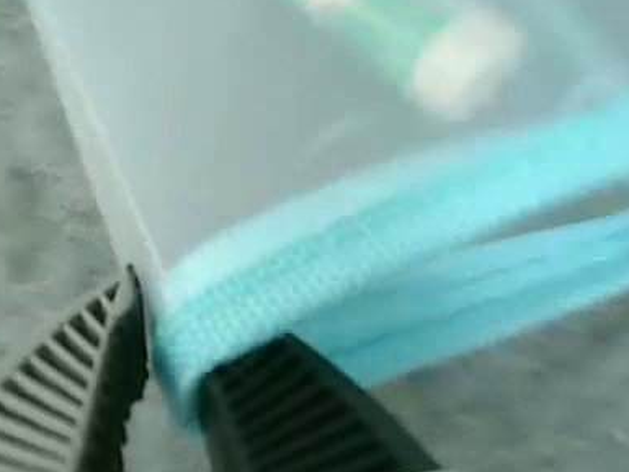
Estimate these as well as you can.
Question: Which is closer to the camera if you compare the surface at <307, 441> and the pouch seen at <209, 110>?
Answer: surface at <307, 441>

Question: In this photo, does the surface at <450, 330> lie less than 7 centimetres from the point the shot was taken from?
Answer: No

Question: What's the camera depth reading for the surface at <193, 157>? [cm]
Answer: 14.9

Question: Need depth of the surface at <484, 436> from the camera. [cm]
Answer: 15.4

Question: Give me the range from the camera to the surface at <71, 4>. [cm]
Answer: 16.1

